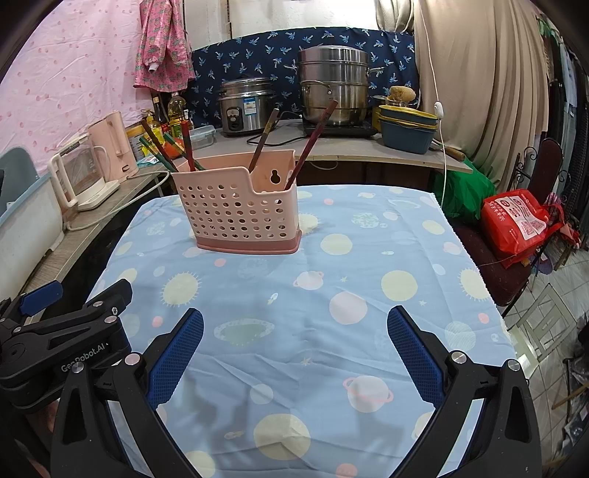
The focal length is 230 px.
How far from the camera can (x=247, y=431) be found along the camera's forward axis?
162 mm

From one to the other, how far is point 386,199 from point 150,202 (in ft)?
1.997

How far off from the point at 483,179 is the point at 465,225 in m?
0.247

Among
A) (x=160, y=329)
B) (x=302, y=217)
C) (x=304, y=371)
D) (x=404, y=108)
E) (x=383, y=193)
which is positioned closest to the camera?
(x=304, y=371)

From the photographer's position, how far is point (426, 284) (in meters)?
0.281

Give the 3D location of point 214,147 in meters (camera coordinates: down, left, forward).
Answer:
(-0.388, 0.320, 0.791)

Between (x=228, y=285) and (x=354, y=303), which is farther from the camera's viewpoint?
(x=228, y=285)

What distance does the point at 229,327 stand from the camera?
0.847ft

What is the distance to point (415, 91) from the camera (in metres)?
0.794

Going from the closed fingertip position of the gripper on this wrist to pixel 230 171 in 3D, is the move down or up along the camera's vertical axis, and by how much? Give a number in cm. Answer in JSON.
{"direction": "up", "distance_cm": 13.4}

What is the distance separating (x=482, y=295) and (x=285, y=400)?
1.005 ft

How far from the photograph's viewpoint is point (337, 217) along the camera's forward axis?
0.416 metres

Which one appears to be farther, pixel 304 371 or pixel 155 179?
pixel 155 179

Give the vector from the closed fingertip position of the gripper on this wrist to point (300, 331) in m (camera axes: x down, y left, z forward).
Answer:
(0.060, -0.004, 0.120)

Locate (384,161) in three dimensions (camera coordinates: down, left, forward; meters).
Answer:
(-0.261, -0.267, 0.620)

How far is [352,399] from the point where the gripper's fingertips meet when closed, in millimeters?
137

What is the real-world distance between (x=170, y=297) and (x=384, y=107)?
80.7cm

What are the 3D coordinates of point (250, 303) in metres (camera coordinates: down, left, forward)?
(0.072, 0.058, 0.286)

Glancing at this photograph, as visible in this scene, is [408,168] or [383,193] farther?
[408,168]

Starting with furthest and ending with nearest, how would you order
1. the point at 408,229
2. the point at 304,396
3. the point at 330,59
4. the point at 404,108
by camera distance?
the point at 404,108, the point at 330,59, the point at 408,229, the point at 304,396

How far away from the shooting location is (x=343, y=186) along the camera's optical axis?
0.517m

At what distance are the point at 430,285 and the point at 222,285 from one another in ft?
0.969

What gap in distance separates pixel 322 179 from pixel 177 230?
1.731 ft

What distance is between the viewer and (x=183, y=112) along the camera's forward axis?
2.760 feet

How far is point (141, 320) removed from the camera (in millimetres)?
264

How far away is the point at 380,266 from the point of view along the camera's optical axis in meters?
0.316

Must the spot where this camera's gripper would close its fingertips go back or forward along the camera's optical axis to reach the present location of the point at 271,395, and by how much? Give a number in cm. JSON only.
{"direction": "forward", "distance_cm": 6.4}
